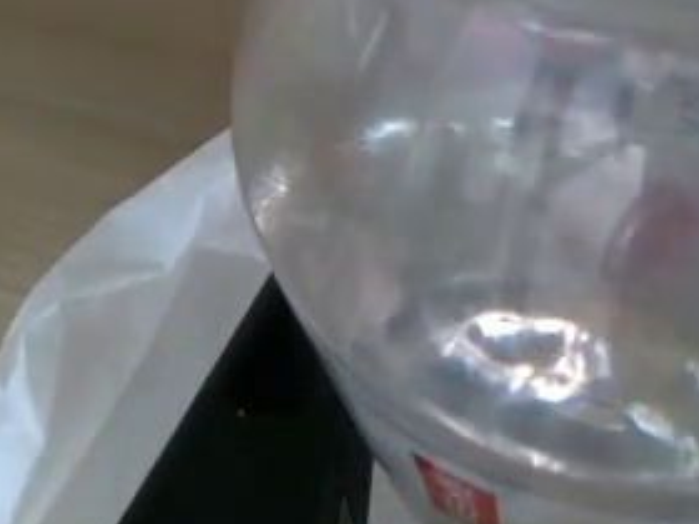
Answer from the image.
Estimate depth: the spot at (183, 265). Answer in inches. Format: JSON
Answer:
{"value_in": 8.8}
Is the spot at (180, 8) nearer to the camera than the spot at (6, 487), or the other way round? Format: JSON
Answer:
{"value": "spot at (6, 487)"}
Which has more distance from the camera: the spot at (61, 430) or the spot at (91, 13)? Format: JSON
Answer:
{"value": "spot at (91, 13)"}
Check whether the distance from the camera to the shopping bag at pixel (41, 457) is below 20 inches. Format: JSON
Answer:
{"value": true}
